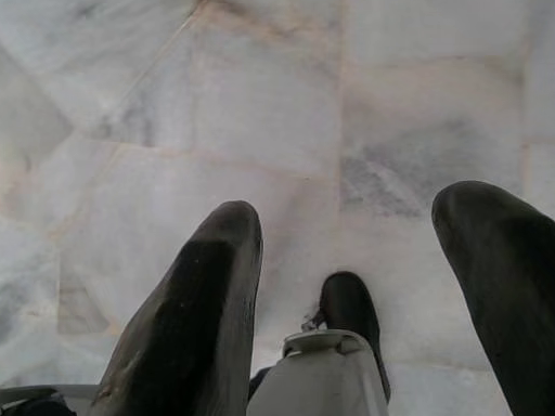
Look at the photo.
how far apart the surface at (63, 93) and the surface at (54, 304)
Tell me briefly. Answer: Just about 0.35 metres.
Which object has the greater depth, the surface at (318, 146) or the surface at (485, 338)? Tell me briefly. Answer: Looks like the surface at (318, 146).
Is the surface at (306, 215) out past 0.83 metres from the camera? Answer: nope
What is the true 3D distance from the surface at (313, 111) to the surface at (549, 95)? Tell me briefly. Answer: 0.34 metres or so.
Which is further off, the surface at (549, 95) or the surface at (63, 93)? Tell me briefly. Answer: the surface at (63, 93)
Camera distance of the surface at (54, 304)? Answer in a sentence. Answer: I'd estimate 0.74 metres.
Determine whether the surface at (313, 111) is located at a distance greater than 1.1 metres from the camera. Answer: nope
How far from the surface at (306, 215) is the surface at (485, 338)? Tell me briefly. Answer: About 0.58 metres apart.
